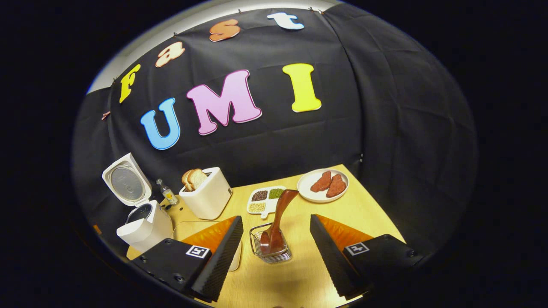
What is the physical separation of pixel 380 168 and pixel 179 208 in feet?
3.855

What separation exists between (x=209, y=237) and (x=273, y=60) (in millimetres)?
766

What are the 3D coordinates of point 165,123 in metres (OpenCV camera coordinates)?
(-0.619, -0.220, 0.563)

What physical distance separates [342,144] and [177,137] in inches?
37.36

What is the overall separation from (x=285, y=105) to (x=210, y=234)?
25.72 inches

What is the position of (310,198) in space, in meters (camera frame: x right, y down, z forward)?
(0.116, 0.154, 0.422)

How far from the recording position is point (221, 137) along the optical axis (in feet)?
2.142

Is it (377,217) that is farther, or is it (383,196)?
(383,196)

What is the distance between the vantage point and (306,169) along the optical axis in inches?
30.31

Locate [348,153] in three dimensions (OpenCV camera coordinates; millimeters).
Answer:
(457, -27, 765)

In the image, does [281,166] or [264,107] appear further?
[281,166]

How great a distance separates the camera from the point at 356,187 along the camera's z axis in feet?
1.382

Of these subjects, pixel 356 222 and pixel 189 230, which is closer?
pixel 356 222

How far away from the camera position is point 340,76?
1.876 ft

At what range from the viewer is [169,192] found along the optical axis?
1.829ft

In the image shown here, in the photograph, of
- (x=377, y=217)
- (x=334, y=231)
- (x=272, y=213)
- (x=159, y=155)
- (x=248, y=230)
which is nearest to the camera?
(x=334, y=231)

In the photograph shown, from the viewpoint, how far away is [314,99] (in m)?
0.620

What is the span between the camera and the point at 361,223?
28.0 centimetres

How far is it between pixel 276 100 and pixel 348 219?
62.6cm

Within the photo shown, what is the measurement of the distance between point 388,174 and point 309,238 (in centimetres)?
65.1

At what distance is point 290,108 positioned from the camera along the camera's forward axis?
0.632m

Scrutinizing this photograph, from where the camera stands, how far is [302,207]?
41.9 centimetres

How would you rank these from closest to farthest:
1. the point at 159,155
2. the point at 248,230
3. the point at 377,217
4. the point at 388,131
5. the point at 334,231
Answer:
the point at 334,231 < the point at 377,217 < the point at 248,230 < the point at 388,131 < the point at 159,155
